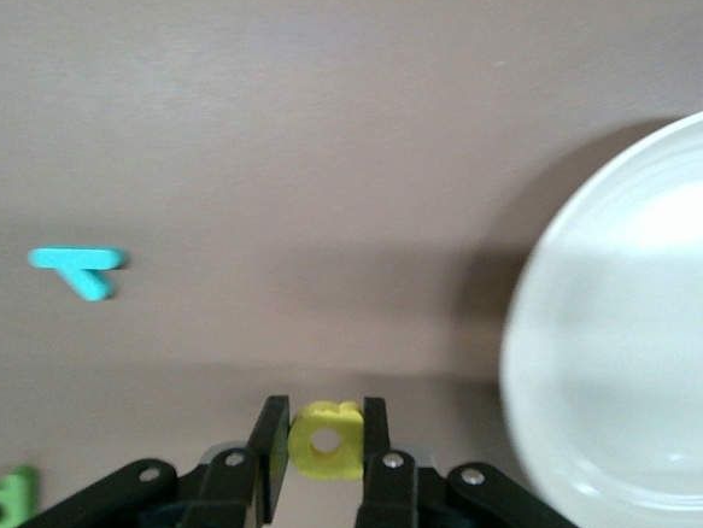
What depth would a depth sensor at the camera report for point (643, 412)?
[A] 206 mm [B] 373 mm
A
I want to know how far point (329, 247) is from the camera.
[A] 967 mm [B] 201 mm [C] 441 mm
B
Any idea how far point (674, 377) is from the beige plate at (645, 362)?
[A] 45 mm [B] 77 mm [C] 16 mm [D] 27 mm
C
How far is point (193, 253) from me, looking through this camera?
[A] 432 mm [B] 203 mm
B
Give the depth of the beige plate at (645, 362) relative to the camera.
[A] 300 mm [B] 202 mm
B
